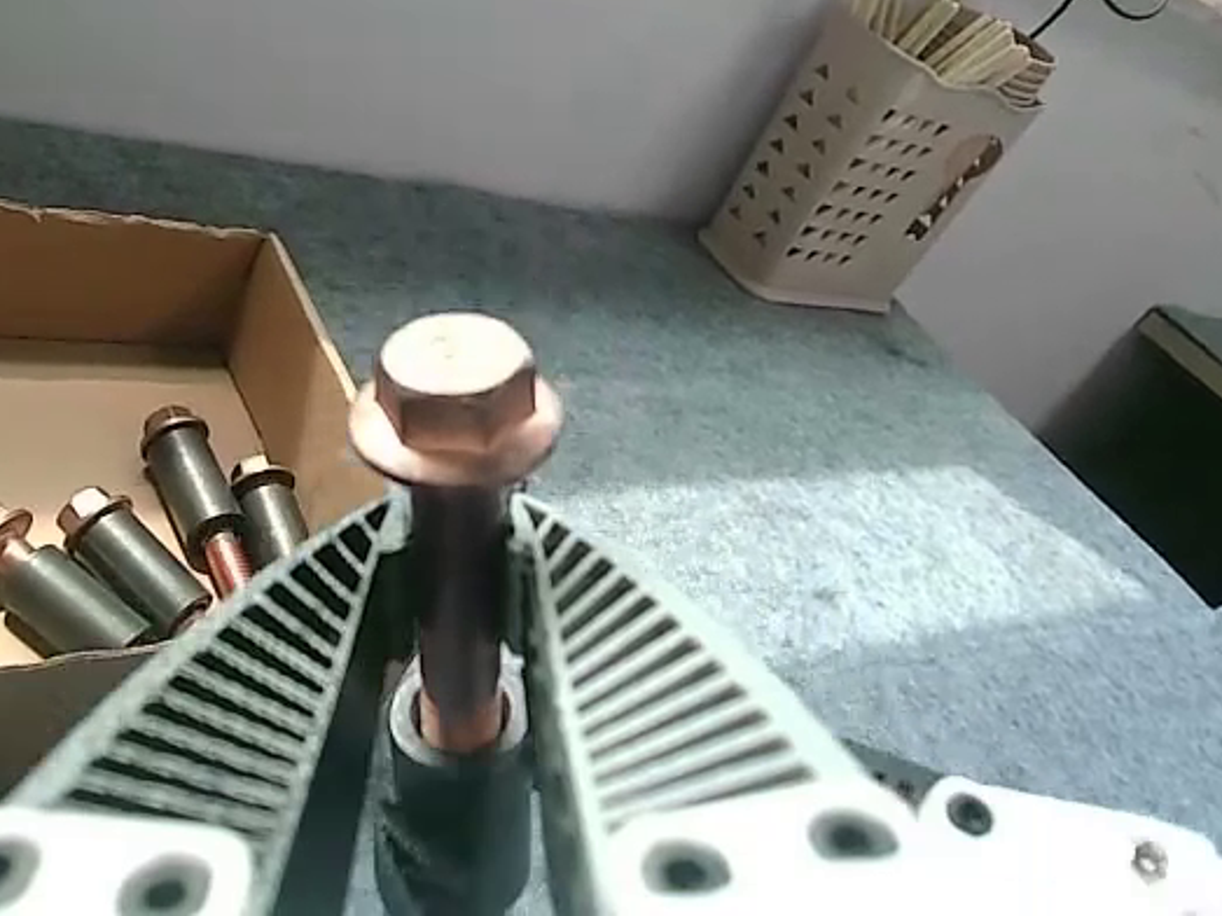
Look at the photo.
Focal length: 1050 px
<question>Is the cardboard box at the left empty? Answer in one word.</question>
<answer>No</answer>
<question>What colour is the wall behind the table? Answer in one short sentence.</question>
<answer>The wall is pale grey.</answer>
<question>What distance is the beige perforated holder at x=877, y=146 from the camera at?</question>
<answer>Approximately 53.8 cm.</answer>
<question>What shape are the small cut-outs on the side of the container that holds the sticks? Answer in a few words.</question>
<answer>Small triangles in rows</answer>
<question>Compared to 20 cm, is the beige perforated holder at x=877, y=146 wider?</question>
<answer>No.</answer>
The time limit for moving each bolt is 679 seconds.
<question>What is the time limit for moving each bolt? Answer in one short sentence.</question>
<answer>The time limit for each bolt is 679 seconds.</answer>
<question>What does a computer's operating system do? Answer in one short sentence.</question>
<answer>It manages the computer's hardware and lets other programs run.</answer>
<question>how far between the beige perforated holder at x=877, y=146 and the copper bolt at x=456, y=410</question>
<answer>Approximately 49.0 cm.</answer>
